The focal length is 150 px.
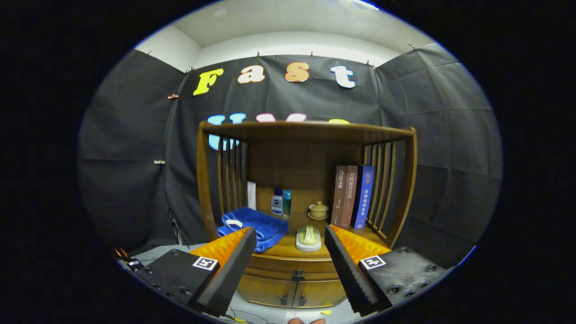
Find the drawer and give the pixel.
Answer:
(288,266)

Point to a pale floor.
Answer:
(252, 310)

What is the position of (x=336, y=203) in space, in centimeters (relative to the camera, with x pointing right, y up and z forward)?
(15.6, -14.2, 48.2)

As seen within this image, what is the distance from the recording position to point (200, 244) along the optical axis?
101.7 centimetres

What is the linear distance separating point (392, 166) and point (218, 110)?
3.841 ft

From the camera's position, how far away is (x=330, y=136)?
423 millimetres

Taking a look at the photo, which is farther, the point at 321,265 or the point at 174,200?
the point at 174,200

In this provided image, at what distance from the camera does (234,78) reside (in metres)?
0.943

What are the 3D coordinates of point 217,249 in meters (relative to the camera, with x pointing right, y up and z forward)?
(-0.057, -0.072, 0.086)

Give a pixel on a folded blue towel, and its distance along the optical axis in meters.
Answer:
[261,227], 0.394 meters

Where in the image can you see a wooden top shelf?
(306, 130)

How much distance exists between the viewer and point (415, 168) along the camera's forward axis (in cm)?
27.7

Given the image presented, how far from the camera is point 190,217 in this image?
1019 mm

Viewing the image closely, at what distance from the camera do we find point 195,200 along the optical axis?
1.016 m

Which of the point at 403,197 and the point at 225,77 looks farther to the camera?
the point at 225,77

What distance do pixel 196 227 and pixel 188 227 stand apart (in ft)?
0.280

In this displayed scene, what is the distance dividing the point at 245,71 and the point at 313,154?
3.399 feet

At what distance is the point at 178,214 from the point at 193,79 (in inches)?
57.57

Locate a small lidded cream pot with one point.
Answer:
(318, 210)

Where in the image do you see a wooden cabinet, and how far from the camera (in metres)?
[405, 180], 0.308 metres

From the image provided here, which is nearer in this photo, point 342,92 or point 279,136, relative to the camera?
point 279,136

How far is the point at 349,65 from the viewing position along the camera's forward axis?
934mm

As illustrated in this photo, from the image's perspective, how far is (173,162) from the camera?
3.172 ft
